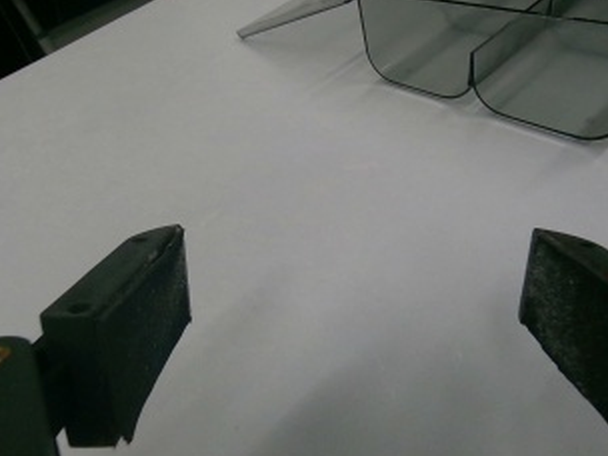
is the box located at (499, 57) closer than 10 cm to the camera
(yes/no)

No

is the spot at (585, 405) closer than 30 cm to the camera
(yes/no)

Yes

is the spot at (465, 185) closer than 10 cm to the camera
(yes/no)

No

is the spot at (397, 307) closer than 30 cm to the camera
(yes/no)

Yes

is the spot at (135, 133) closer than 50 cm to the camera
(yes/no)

Yes

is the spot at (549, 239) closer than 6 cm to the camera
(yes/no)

No

